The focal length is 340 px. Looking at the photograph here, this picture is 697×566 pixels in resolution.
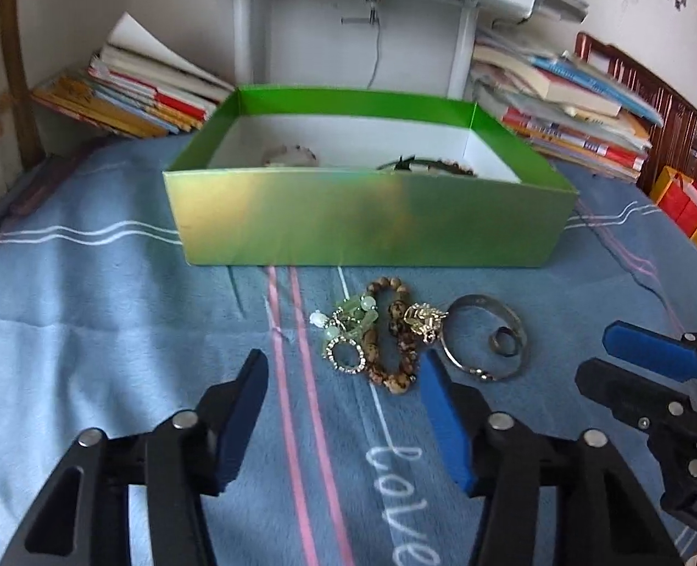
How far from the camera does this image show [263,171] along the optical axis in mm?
171

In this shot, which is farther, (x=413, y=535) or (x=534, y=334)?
(x=534, y=334)

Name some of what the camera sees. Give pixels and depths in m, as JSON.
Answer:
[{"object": "blue blanket", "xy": [94, 306], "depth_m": 0.180}, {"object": "shiny green cardboard box", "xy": [369, 218], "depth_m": 0.200}]

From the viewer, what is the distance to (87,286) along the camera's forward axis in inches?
7.47

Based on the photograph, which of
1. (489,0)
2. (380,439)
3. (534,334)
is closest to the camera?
(380,439)

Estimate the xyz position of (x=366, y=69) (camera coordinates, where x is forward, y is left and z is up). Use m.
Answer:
(0.495, -0.032, 0.364)

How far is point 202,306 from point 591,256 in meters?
0.338

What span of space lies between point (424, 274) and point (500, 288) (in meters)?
0.058

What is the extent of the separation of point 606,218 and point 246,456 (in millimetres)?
443

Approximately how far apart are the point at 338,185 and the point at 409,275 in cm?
8.3

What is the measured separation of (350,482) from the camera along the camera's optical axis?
133 mm

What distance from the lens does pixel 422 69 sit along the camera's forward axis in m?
0.501

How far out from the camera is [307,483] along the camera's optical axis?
0.130 meters

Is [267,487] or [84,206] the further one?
[84,206]

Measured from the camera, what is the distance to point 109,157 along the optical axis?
0.325m

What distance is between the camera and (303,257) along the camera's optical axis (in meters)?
0.219

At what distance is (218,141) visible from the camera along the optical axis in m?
0.262

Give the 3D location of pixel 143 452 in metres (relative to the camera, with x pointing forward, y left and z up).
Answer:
(0.066, 0.051, -0.043)
